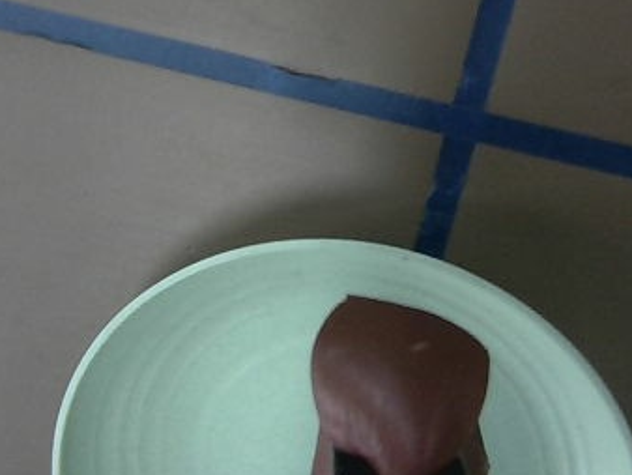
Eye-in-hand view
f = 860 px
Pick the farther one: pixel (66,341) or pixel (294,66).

pixel (66,341)

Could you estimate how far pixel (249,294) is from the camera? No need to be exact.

about 12 in

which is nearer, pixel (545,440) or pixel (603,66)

pixel (603,66)

